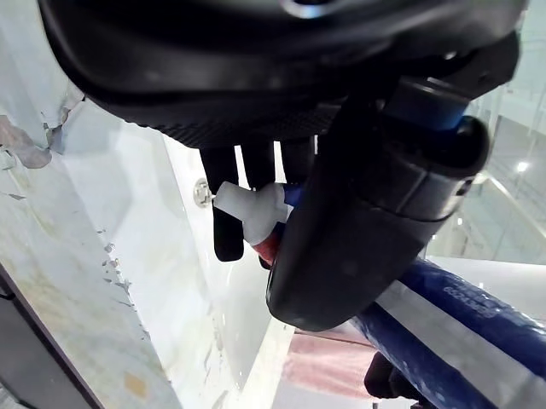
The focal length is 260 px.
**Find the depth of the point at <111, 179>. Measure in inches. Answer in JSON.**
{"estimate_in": 6.8}

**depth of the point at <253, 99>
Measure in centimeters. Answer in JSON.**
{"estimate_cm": 5.4}

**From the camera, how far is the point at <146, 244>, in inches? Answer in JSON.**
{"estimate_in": 8.1}

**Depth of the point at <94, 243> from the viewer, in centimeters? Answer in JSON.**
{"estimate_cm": 17.2}

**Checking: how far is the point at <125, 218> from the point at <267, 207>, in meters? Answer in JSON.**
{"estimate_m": 0.134}

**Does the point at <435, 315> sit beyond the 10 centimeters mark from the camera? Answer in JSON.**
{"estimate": false}

